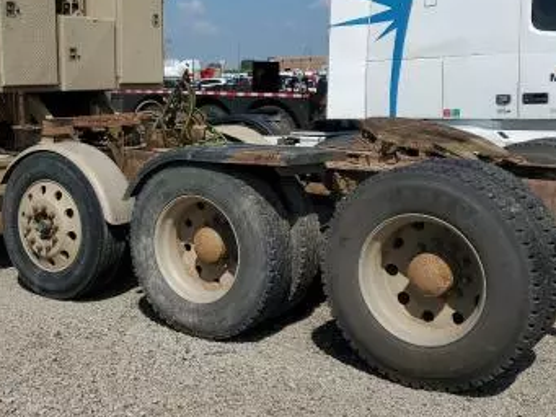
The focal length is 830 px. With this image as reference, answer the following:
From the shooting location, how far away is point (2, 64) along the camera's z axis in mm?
6087

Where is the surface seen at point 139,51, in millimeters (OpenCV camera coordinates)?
(-1229, -1396, 7225)

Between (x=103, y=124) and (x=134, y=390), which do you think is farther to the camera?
(x=103, y=124)

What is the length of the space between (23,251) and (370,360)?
9.39 ft

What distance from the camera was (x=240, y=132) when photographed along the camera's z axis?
702cm

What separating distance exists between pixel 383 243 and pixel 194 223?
1329 millimetres

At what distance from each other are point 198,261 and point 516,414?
6.63 feet

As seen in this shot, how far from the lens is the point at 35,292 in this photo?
5.88m

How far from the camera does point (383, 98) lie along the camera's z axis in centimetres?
859

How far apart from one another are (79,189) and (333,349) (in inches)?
80.5

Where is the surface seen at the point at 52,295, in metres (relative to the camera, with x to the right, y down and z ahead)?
(-1.57, 0.61, 5.74)

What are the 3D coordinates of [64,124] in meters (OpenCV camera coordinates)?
(-1.62, -0.64, 6.18)

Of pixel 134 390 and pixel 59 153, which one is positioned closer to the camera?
pixel 134 390

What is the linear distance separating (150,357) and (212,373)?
1.42 feet

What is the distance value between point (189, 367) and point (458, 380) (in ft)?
4.60

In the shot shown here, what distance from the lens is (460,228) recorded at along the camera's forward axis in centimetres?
391

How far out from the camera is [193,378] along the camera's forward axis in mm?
4328

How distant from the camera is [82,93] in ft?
23.8

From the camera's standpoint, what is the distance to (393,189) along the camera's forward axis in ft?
13.5

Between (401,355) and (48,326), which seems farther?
(48,326)

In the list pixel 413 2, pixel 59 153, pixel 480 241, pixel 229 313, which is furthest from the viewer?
pixel 413 2

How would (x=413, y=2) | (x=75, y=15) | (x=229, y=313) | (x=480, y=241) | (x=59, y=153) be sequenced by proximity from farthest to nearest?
1. (x=413, y=2)
2. (x=75, y=15)
3. (x=59, y=153)
4. (x=229, y=313)
5. (x=480, y=241)

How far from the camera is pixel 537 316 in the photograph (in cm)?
379
